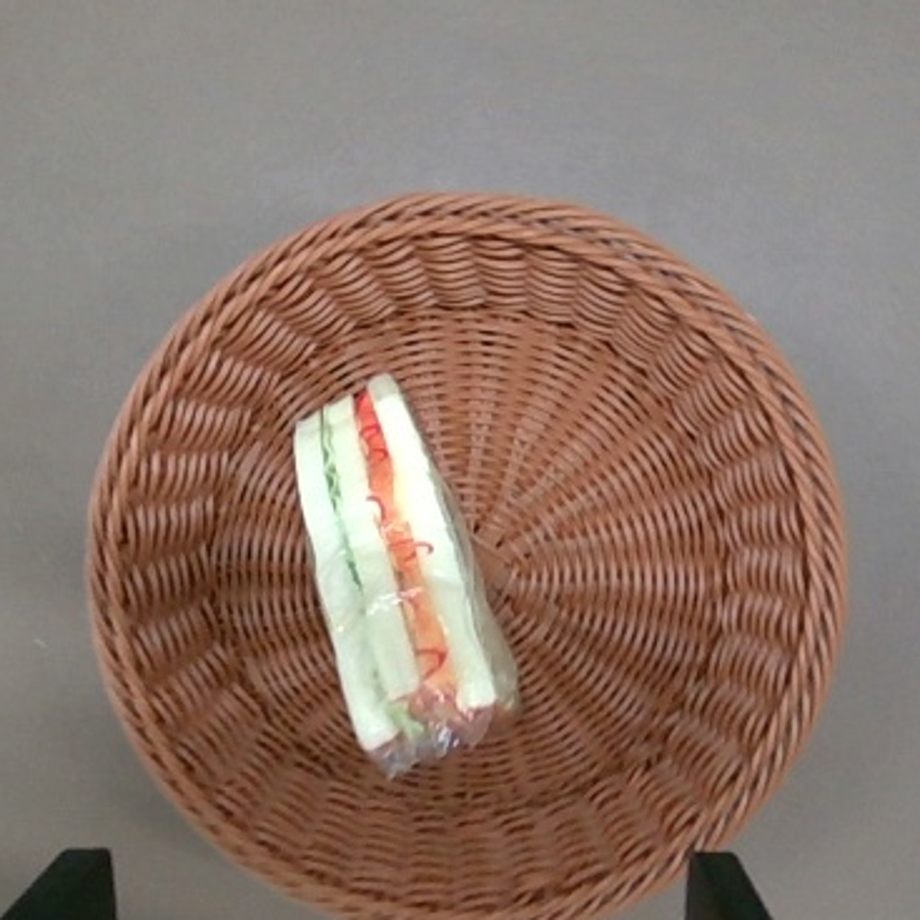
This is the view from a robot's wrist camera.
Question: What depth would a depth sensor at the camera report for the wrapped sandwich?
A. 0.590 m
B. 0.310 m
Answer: B

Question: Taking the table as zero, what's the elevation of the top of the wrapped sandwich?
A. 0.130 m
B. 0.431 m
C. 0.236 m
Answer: A

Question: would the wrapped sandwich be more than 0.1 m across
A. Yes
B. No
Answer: B

